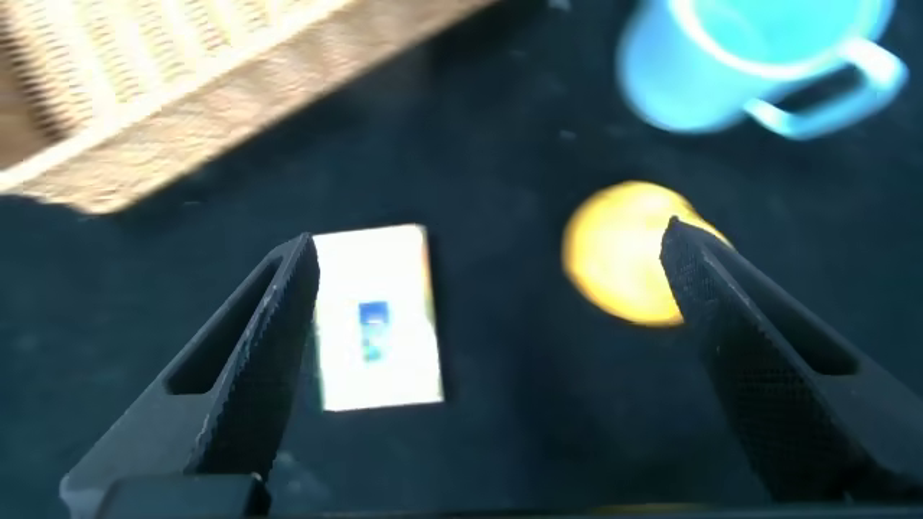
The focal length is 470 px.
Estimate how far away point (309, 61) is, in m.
0.25
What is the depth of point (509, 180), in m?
0.27
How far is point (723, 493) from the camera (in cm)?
25.7
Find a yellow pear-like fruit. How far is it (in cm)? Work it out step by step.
Position in the image: (616, 225)
Edge pixels: (603, 308), (674, 192)
Span in pixels = sqrt((674 - 603)^2 + (308 - 192)^2) = 136 px
True span ≈ 6.5 cm
Depth = focal length * true span / span in pixels = 470 * 6.5 / 136 = 22.5 cm
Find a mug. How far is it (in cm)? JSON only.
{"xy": [716, 56], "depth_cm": 18.2}
